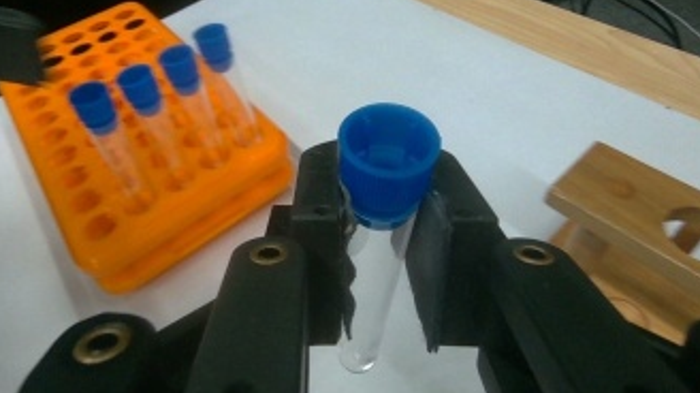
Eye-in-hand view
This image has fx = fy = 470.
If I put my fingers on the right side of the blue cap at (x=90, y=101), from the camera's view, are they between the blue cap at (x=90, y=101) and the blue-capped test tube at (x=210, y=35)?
yes
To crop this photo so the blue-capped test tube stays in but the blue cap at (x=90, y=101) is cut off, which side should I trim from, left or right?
left
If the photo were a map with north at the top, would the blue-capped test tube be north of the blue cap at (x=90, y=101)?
yes
